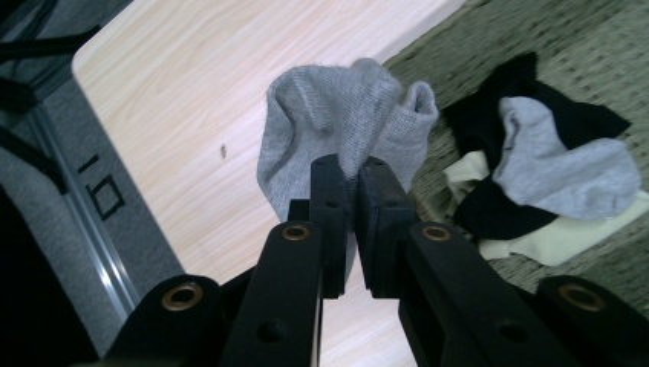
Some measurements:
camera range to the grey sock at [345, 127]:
12 centimeters
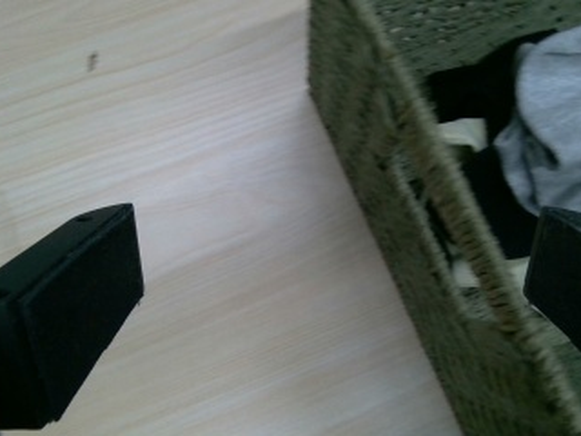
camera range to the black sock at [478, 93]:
21 centimeters
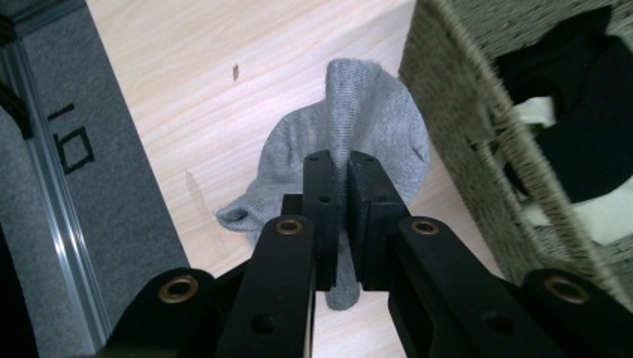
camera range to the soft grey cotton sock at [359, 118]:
12 centimeters
